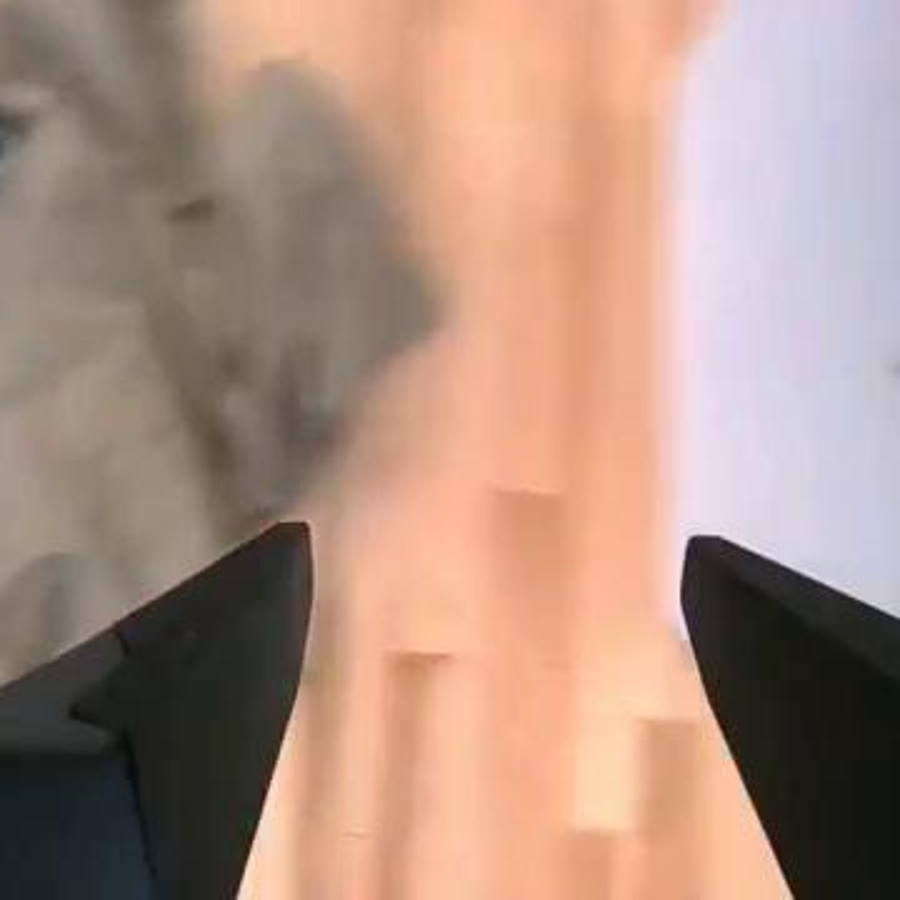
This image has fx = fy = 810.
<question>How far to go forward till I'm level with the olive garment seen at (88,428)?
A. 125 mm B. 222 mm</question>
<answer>B</answer>
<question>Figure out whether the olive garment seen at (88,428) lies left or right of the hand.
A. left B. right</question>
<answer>A</answer>
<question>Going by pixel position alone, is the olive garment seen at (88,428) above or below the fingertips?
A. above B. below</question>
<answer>A</answer>
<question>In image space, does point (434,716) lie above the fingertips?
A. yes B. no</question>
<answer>B</answer>
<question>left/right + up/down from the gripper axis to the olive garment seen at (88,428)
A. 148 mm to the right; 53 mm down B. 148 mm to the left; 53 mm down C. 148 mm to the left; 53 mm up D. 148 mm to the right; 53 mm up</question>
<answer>B</answer>
